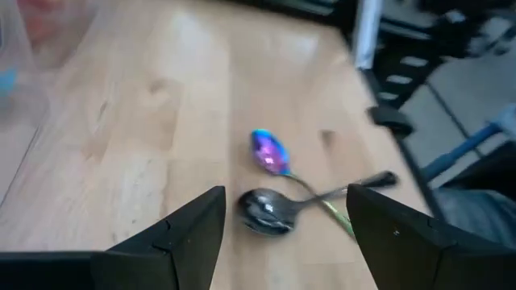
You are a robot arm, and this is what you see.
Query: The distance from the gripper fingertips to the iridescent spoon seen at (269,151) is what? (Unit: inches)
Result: 4.2
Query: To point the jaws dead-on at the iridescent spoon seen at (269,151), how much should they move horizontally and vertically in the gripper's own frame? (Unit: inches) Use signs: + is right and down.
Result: [-0.1, 0.8]
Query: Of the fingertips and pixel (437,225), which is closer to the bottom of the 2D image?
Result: pixel (437,225)
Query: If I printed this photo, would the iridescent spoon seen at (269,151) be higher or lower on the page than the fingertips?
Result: higher
